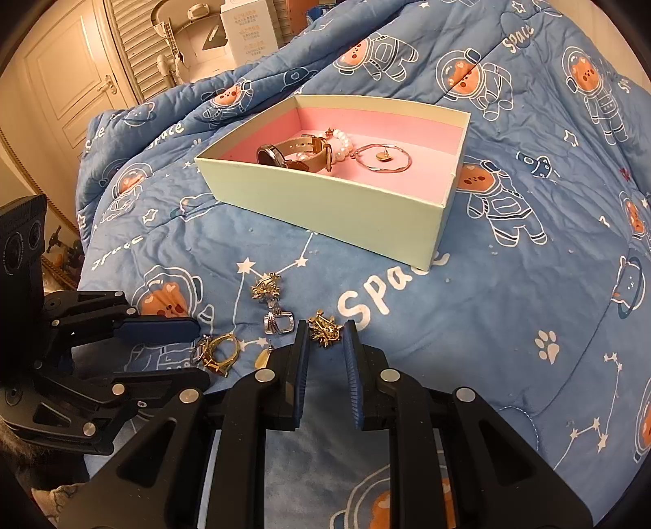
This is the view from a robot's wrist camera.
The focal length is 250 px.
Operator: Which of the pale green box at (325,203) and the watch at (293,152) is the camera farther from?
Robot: It would be the watch.
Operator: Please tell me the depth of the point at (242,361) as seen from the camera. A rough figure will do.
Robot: The camera is 12 centimetres from the point at (242,361).
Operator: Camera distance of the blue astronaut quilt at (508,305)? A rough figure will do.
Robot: The depth is 11 centimetres.
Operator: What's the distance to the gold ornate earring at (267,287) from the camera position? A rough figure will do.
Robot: About 15 centimetres.
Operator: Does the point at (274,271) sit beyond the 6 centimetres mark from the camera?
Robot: Yes.
